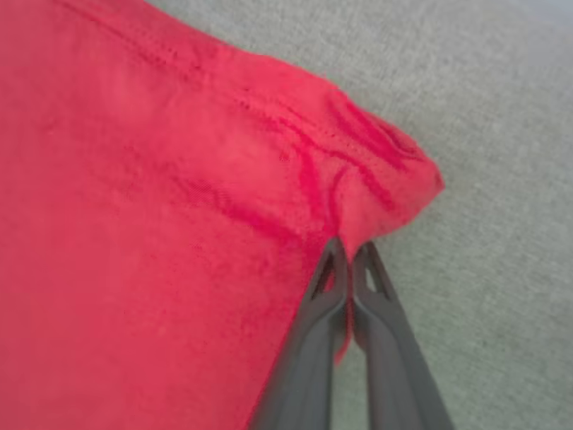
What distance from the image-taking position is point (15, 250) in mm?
147

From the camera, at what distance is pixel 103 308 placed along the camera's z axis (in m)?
0.142

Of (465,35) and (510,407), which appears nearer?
(510,407)

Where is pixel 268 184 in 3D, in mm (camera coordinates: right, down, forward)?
(-7, -12, 136)

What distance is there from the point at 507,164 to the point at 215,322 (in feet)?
0.457

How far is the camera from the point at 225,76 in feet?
0.494

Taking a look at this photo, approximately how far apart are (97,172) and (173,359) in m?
0.077

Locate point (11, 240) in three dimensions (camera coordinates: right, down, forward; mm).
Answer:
(-104, 10, 147)

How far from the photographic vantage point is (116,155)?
0.485 ft

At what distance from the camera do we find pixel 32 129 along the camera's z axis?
151mm

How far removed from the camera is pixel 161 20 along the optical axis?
0.156m

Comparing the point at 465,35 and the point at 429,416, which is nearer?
the point at 429,416

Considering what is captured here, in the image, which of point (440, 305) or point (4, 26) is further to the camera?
point (4, 26)

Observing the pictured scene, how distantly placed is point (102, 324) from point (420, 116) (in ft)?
0.504

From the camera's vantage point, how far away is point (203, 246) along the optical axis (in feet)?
0.461

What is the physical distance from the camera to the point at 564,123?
0.144 meters

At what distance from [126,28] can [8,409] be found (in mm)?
154
